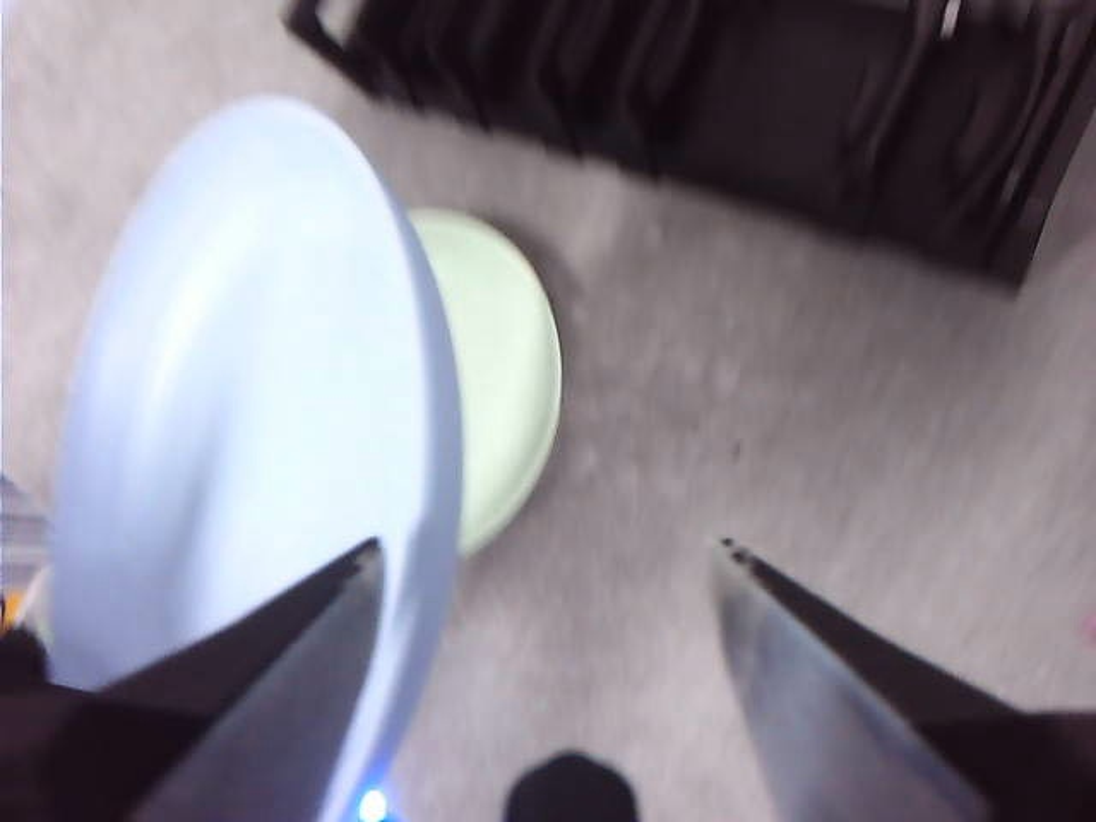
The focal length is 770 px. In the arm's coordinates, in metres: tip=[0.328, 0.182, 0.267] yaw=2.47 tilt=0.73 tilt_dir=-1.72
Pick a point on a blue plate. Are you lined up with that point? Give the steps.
Blue plate: at (240, 375)
Going straight down, the gripper lands at: (776, 588)
Offset right in the picture ≈ -0.139 m
Offset up in the picture ≈ 0.063 m
Picture right, in the arm's axes = (cos(yaw), sin(yaw)) = (cos(2.47), sin(2.47)) = (-0.783, 0.622)
Picture up, in the arm's axes = (-sin(yaw), cos(yaw)) = (-0.622, -0.783)
Move = offset right × picture right + offset up × picture up = -0.139 × (-0.783, 0.622) + 0.063 × (-0.622, -0.783) = (0.070, -0.136) m
New position = tip + move = (0.328, 0.182) + (0.070, -0.136) = (0.398, 0.046) m
Distance to move = √(0.070² + (-0.136)²) = 0.153 m
Lined up (within 0.02 m)? 0.153 ≥ 0.02, so no
